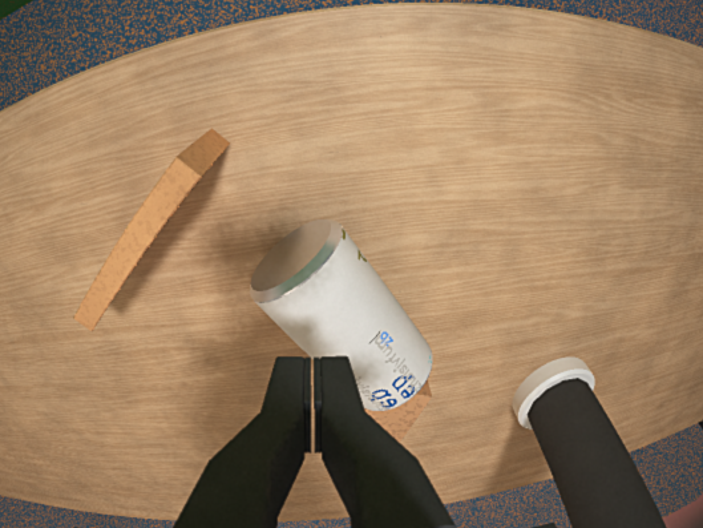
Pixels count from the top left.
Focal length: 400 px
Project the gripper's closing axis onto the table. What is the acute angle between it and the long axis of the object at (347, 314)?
Roughly 54°
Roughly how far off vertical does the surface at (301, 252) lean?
Roughly 0°
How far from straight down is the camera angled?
Roughly 30°
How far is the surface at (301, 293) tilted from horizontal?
Roughly 4°
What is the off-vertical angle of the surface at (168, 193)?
Roughly 90°
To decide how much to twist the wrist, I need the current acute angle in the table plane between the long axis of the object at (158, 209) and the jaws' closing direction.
Roughly 46°
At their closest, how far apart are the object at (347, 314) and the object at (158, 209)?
Roughly 6.0 centimetres
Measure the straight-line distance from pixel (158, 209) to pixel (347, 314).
Roughly 11.0 centimetres
